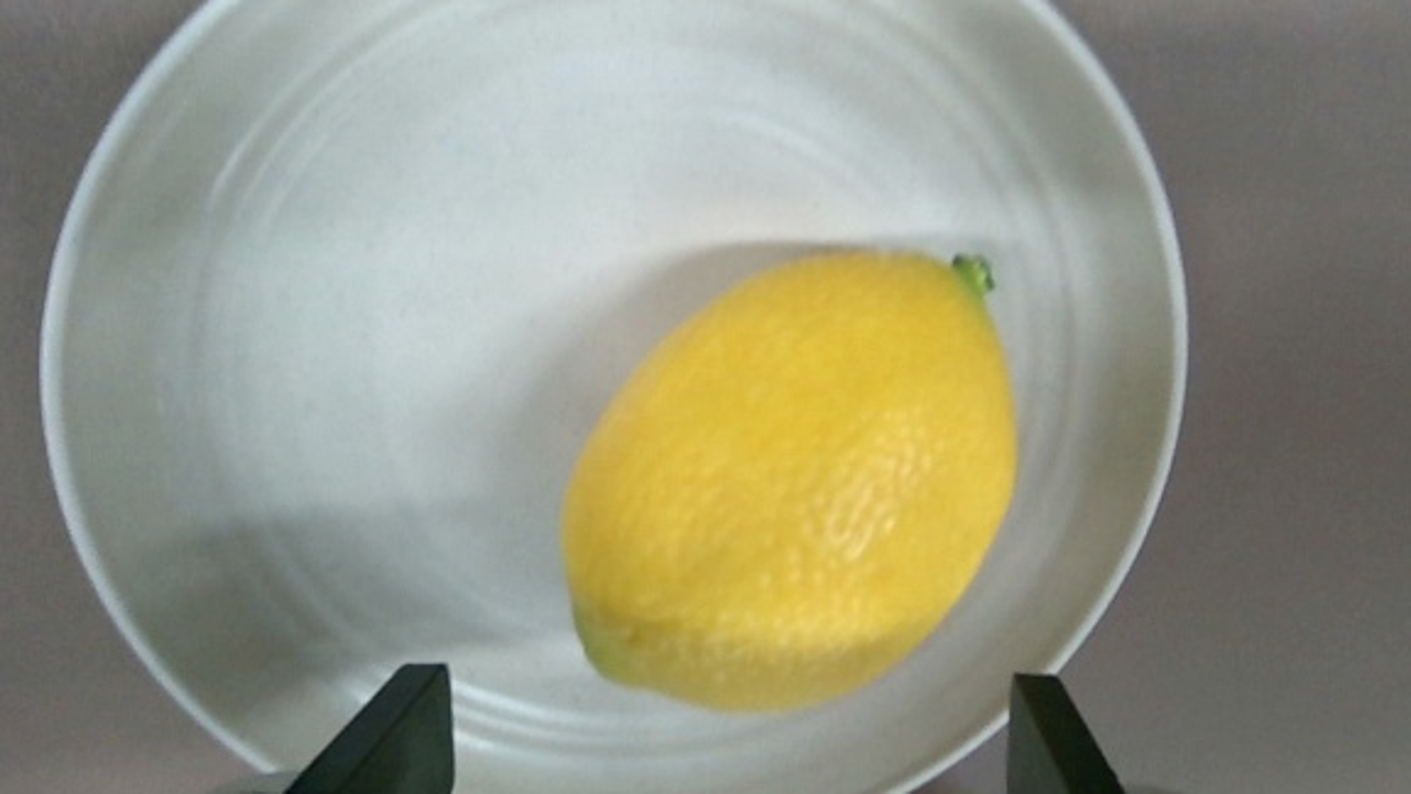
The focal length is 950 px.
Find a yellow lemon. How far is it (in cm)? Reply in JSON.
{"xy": [797, 474], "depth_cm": 14.3}
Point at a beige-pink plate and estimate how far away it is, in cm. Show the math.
Position in the image: (344, 251)
Edge pixels: (111, 123), (1124, 576)
Span in pixels = √((1124 - 111)² + (576 - 123)²) = 1110 px
Actual span ≈ 19.6 cm
Distance from the camera = focal length · actual span / span in pixels = 950 · 19.6 / 1110 = 16.8 cm
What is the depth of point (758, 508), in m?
0.14
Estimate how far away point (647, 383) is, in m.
0.16
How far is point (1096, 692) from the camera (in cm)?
23.6
